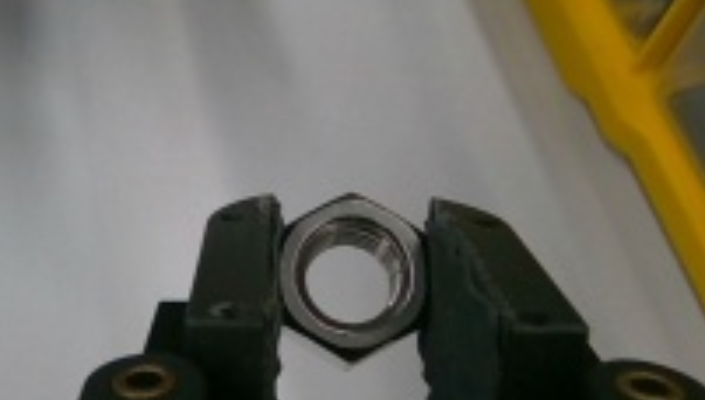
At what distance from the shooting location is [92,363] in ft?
0.747

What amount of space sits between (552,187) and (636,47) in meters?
0.053

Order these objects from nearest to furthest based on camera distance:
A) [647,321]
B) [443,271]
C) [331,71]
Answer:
1. [443,271]
2. [647,321]
3. [331,71]

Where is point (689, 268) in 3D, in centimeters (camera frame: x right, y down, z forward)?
(10.3, 2.1, 24.6)

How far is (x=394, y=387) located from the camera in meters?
0.233

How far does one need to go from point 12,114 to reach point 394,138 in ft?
0.448

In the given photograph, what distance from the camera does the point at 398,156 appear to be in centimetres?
26.8

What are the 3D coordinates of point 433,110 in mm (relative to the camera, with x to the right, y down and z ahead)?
(28, -32, 277)

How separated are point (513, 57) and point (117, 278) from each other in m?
0.164

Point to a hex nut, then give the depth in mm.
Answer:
(348,268), 247 mm

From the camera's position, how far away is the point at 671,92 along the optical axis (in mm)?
249

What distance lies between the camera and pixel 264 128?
26.8cm

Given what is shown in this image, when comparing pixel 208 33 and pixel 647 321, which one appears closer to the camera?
pixel 647 321

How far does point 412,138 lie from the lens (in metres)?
0.272

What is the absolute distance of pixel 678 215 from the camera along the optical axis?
0.246 metres

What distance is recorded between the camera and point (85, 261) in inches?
9.52

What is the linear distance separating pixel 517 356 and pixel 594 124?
22.2 centimetres

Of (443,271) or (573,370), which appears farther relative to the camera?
(443,271)
